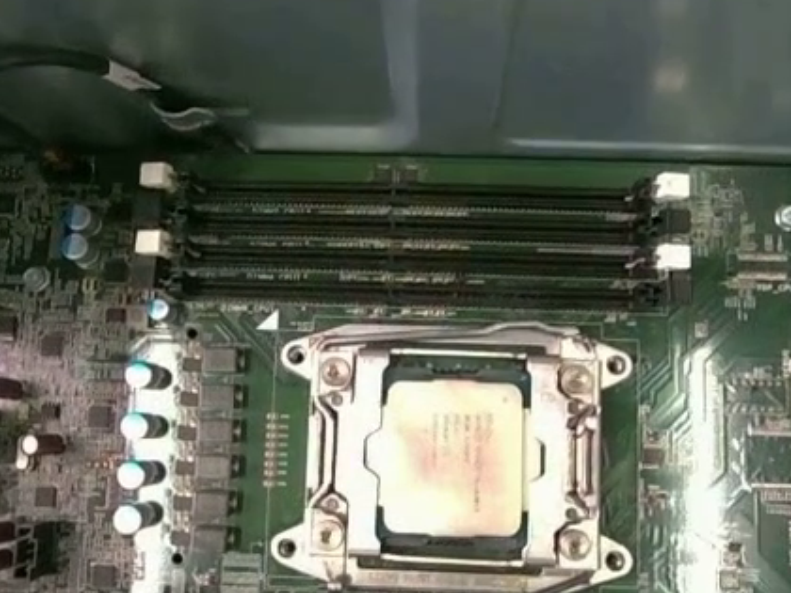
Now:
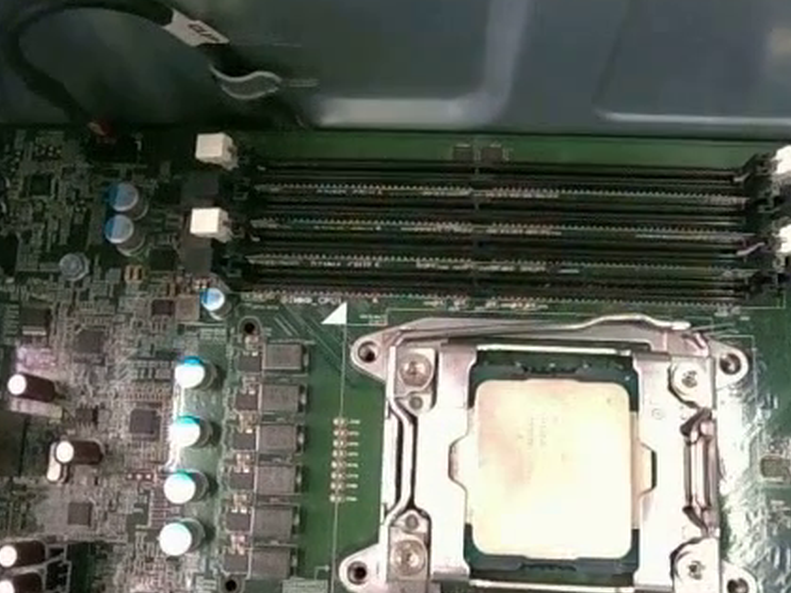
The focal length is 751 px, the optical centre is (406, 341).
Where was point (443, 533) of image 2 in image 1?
[358, 514]
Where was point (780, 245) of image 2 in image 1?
[656, 262]
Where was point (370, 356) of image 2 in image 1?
[298, 358]
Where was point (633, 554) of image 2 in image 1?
[522, 532]
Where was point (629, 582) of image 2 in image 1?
[519, 556]
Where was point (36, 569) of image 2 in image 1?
[8, 545]
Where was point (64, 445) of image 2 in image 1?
[30, 438]
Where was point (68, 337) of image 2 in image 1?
[33, 342]
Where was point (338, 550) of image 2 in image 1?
[269, 528]
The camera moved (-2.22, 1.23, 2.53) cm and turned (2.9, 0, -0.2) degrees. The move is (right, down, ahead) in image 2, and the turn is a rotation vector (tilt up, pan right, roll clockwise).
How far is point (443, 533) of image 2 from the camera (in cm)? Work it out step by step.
In image 1: (358, 514)
Lens distortion: small
With the camera's turn undone = (358, 514) rotated by (-2.9, 0, 0.2) degrees = (357, 554)
Parallax in x = 357 - 443 = -86 px
Pixels from centre = 357 - 406 = -49 px
Depth = (focal length * move right - pixels from centre * move ahead) / parallax = (751 * (-2.22) - (-49) * 2.53) / (-86) = (-1667.22 - (-123.97)) / (-86) = -1543.25 / (-86) = 17.9 cm
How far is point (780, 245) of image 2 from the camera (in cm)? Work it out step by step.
In image 1: (656, 262)
Lens distortion: small
With the camera's turn undone = (656, 262) rotated by (-2.9, 0, 0.2) degrees = (655, 301)
Parallax in x = 655 - 780 = -125 px
Pixels from centre = 655 - 406 = 249 px
Depth = (focal length * move right - pixels from centre * move ahead) / parallax = (751 * (-2.22) - 249 * 2.53) / (-125) = (-1667.22 - 629.97) / (-125) = -2297.19 / (-125) = 18.4 cm
